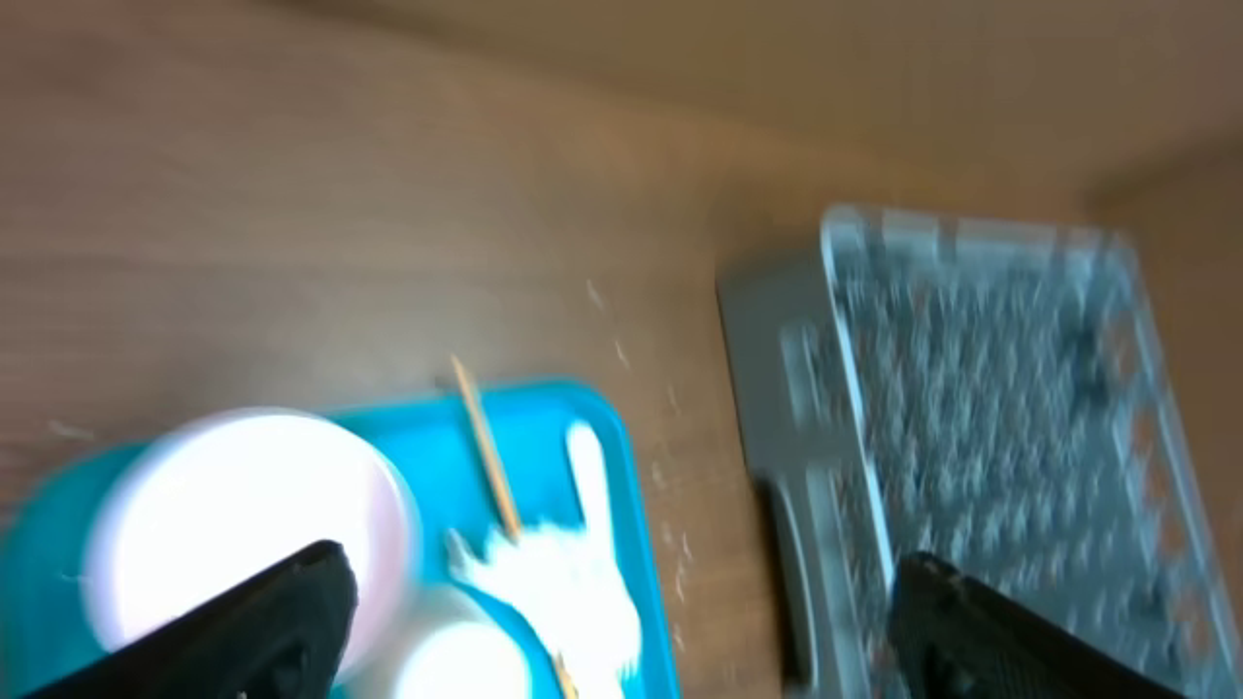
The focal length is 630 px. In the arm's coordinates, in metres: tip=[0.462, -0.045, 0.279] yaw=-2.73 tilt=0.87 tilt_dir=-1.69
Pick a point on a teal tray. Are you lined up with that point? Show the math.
Teal tray: pixel (416, 430)
Spot straight below the gripper: (345, 534)
Offset right in the image: about 0.031 m
Offset up in the image: about 0.056 m
Image right, in the arm's axes = (cos(yaw), sin(yaw)) = (cos(-2.73), sin(-2.73)) = (-0.916, -0.400)
Image up, in the arm's axes = (-sin(yaw), cos(yaw)) = (0.400, -0.916)
Move = offset right * image right + offset up * image up = 0.031 * (-0.916, -0.400) + 0.056 * (0.400, -0.916) = (-0.006, -0.064) m
Target = tip + move = (0.462, -0.045) + (-0.006, -0.064) = (0.456, -0.109) m
Distance to move = sqrt((-0.006)^2 + (-0.064)^2) = 0.064 m
Lined up (within 0.02 m)? 0.064 >= 0.02, so no
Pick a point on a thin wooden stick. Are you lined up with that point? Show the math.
Thin wooden stick: pixel (469, 389)
Spot straight below the gripper: (345, 534)
Offset right in the image: about 0.059 m
Offset up in the image: about 0.082 m
Image right, in the arm's axes = (cos(yaw), sin(yaw)) = (cos(-2.73), sin(-2.73)) = (-0.916, -0.400)
Image up, in the arm's axes = (-sin(yaw), cos(yaw)) = (0.400, -0.916)
Move = offset right * image right + offset up * image up = 0.059 * (-0.916, -0.400) + 0.082 * (0.400, -0.916) = (-0.021, -0.099) m
Target = tip + move = (0.462, -0.045) + (-0.021, -0.099) = (0.441, -0.144) m
Distance to move = sqrt((-0.021)^2 + (-0.099)^2) = 0.101 m
Lined up (within 0.02 m)? 0.101 >= 0.02, so no
